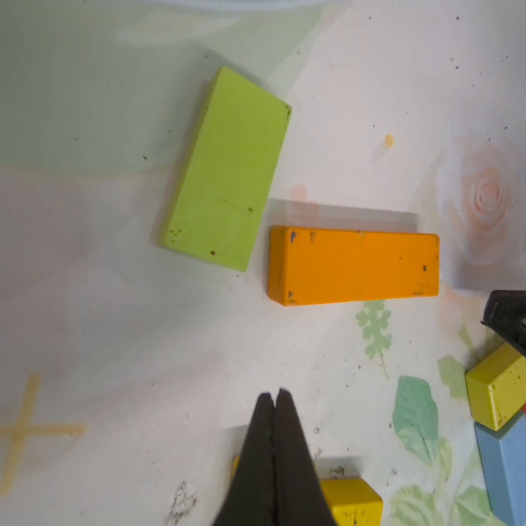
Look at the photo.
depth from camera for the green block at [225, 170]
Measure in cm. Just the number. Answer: 11.0
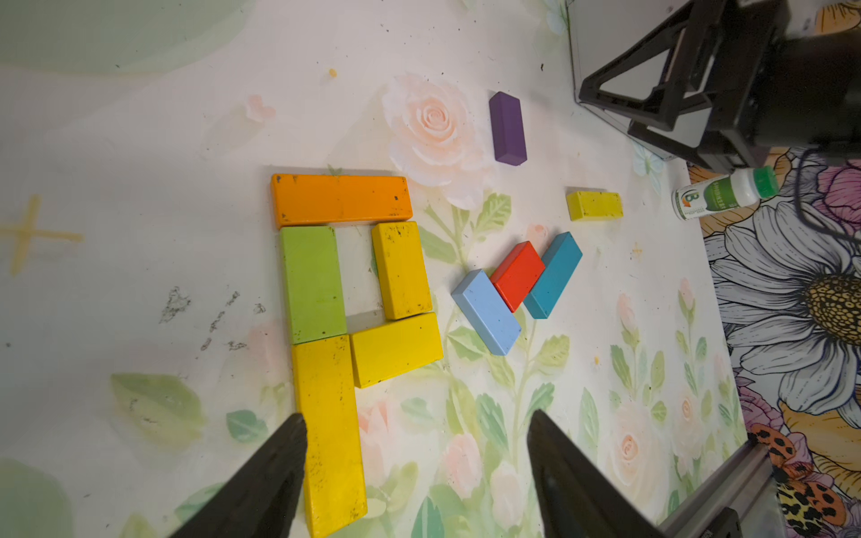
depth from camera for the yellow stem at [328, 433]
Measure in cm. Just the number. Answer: 16.0
